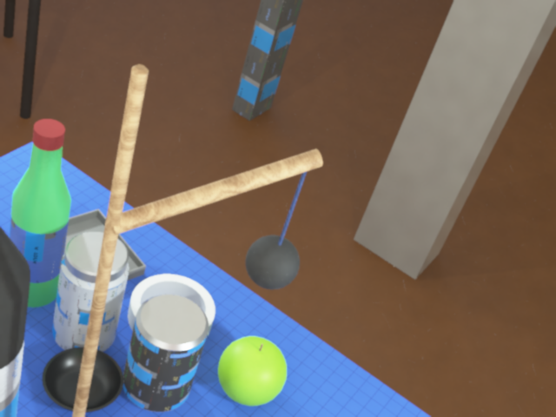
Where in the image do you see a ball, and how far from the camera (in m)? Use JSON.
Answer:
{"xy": [272, 262], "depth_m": 0.705}

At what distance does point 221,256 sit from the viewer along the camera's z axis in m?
2.085

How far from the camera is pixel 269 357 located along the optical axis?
0.940m

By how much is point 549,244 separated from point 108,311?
1.782 metres

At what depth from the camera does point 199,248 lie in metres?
2.088

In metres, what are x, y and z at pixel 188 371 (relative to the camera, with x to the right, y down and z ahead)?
(-0.091, 0.166, 0.901)

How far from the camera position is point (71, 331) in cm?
93.4

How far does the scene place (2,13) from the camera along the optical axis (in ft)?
8.607

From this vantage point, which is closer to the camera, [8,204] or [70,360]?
[70,360]

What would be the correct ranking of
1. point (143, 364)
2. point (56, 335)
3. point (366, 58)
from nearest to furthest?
point (143, 364) → point (56, 335) → point (366, 58)

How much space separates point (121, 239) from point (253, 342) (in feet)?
0.803

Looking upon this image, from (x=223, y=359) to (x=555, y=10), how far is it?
45.61 inches

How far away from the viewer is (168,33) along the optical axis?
109.26 inches

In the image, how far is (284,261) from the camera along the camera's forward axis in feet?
2.321

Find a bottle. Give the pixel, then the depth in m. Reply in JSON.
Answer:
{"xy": [43, 212], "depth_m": 0.908}

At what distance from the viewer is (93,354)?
699 mm

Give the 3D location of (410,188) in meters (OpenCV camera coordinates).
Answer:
(0.311, -0.046, 2.079)

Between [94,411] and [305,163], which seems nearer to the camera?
[305,163]

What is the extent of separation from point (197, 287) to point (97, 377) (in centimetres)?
16.7
